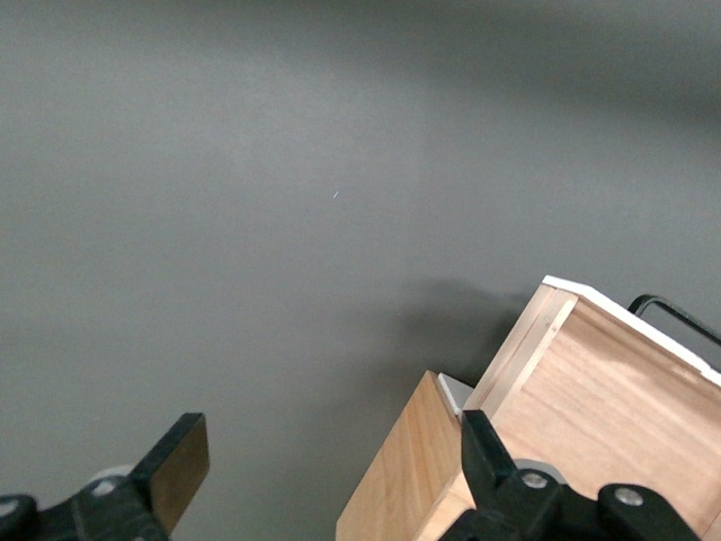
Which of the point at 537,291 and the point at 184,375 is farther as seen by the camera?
the point at 184,375

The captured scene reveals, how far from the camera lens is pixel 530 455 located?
0.482m

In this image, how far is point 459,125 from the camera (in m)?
0.522

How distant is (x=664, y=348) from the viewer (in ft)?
1.298

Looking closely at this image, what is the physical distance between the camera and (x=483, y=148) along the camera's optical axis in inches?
20.73

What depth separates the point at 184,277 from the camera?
549 mm

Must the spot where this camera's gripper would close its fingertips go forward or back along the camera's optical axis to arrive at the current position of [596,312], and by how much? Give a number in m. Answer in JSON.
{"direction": "forward", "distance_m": 0.256}

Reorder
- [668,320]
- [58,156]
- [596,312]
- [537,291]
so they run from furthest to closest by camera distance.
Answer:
[668,320]
[58,156]
[537,291]
[596,312]

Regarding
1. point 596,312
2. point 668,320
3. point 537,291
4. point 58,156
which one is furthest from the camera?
point 668,320

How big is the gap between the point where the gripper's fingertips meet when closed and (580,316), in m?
0.372

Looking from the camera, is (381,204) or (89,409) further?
(89,409)

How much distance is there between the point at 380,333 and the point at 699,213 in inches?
16.85

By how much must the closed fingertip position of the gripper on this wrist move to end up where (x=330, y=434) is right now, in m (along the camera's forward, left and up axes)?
(0.425, 0.035, -0.153)

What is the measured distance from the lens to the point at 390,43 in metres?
0.505

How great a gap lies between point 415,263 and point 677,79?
1.243 feet

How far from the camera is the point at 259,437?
59.0 centimetres

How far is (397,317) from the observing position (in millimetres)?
562

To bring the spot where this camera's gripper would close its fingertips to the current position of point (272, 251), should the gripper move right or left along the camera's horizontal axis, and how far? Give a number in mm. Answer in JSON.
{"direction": "left", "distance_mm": 104}

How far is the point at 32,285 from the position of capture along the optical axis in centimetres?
54.9

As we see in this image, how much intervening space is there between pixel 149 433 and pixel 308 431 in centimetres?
21.6

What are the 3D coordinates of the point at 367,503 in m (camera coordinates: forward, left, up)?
(0.541, -0.005, -0.284)

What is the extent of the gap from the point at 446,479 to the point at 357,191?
330 millimetres

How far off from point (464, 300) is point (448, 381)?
0.104 metres

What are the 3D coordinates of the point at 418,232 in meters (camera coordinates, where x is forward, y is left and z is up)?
(0.543, -0.068, 0.053)

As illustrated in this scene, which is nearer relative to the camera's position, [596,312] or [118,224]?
[596,312]

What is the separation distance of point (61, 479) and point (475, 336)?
23.64 inches

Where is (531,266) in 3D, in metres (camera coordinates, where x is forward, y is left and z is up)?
(0.552, -0.212, 0.011)
